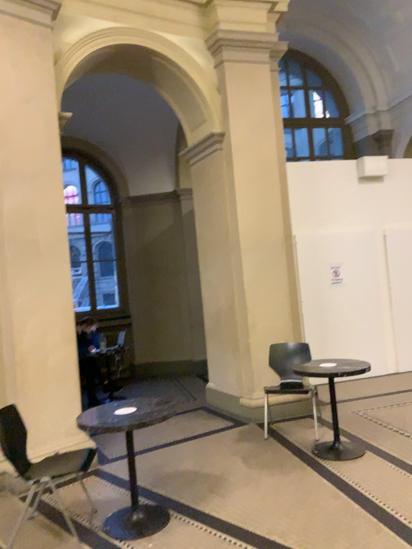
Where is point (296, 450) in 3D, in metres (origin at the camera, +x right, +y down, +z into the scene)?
(0.76, 1.52, 3.81)

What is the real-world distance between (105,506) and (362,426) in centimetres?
243

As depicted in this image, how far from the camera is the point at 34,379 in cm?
381

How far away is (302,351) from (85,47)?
11.9 feet

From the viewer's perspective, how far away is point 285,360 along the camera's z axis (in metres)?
4.54

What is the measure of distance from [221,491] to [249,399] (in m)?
1.62

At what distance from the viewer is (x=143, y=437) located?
444 cm

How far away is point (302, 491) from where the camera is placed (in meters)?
3.10

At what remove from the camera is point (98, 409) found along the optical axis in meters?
2.91

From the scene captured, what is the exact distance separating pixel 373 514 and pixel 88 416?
183 cm

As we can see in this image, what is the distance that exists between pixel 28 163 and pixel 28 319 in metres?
1.33

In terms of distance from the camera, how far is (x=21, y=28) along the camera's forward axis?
154 inches

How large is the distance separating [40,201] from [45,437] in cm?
199

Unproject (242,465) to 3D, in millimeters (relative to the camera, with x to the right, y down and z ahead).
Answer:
(295, 1555, 3604)

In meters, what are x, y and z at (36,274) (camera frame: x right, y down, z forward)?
(-1.43, 0.05, 3.88)

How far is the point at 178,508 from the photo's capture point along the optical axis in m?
3.02

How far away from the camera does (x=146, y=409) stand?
113 inches

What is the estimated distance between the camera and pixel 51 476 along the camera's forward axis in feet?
12.0
